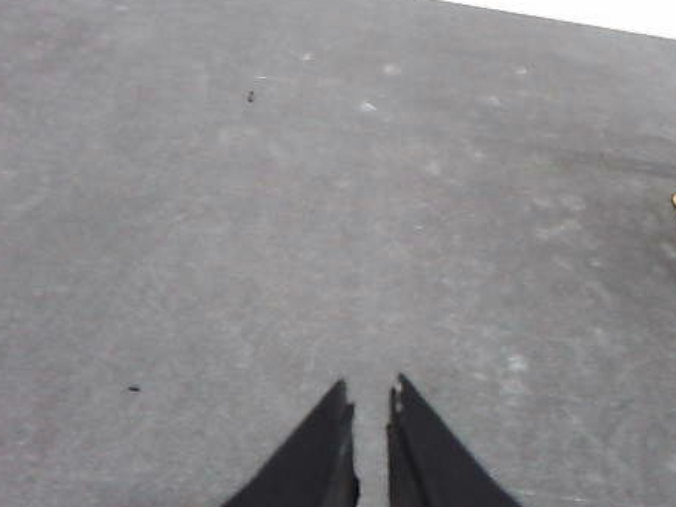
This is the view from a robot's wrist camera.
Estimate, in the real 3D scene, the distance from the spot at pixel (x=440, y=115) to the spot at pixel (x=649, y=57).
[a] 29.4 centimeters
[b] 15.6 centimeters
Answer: a
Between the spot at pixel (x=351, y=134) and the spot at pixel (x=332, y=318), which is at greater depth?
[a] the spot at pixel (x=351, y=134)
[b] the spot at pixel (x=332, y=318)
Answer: a
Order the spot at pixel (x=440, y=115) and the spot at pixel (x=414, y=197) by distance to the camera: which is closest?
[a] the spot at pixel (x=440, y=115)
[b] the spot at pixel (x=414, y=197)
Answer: b
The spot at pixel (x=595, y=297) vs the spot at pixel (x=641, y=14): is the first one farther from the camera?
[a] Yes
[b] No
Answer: b
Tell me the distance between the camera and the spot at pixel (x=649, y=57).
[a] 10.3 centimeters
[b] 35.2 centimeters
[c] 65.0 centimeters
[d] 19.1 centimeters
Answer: c
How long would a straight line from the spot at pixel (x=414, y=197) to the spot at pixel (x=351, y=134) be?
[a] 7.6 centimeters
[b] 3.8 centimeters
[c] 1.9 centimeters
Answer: a
